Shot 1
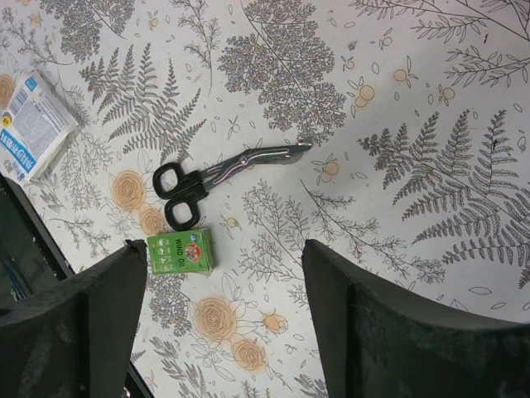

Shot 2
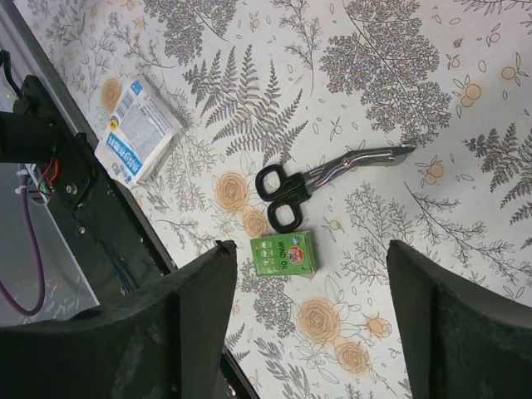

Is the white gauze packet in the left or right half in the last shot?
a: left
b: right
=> a
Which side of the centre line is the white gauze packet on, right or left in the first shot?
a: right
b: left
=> b
